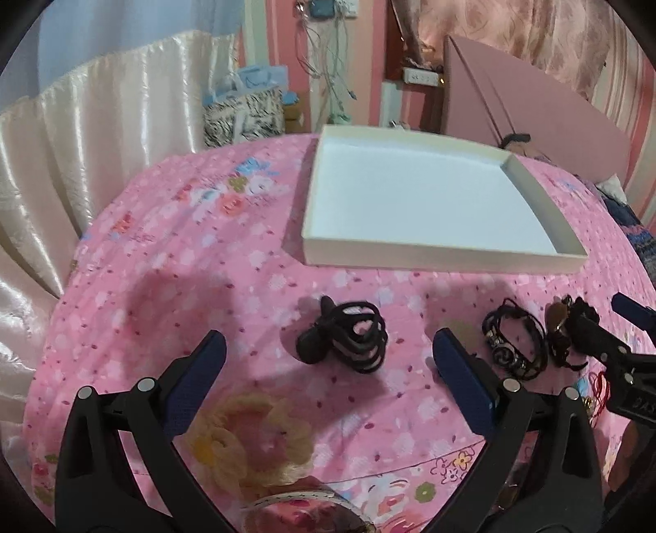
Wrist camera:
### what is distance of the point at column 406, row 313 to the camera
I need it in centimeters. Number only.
18.2

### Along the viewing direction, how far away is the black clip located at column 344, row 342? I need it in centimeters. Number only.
13.3

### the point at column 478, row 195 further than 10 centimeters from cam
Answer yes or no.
Yes.

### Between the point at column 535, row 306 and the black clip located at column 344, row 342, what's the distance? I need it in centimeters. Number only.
19.3

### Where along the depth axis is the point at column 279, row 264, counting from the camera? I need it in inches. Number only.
8.4

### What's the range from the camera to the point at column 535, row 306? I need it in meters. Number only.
0.178

